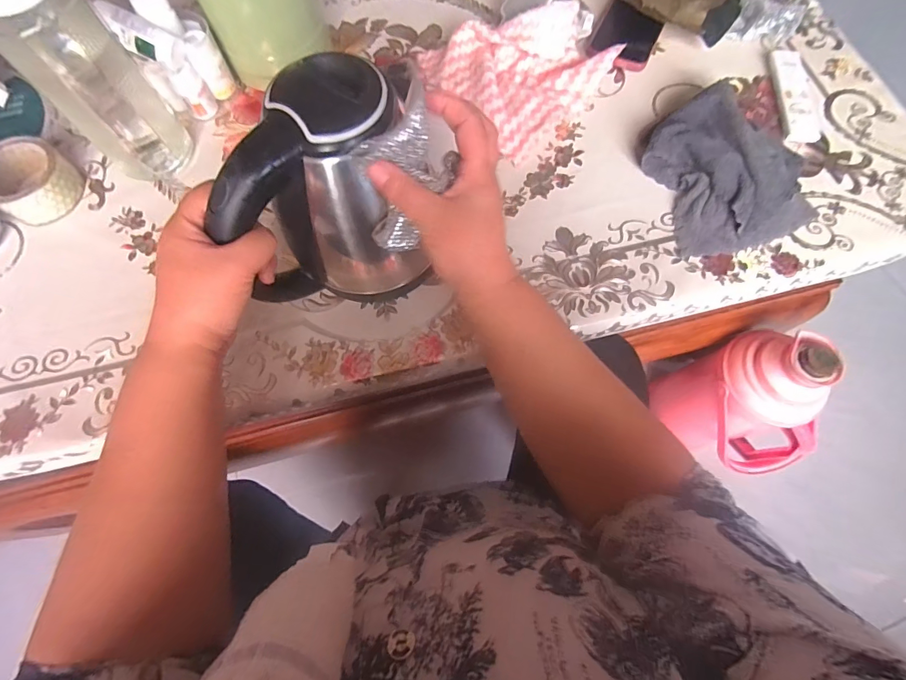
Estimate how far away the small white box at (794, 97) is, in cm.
51.8
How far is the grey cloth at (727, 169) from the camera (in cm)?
46.6
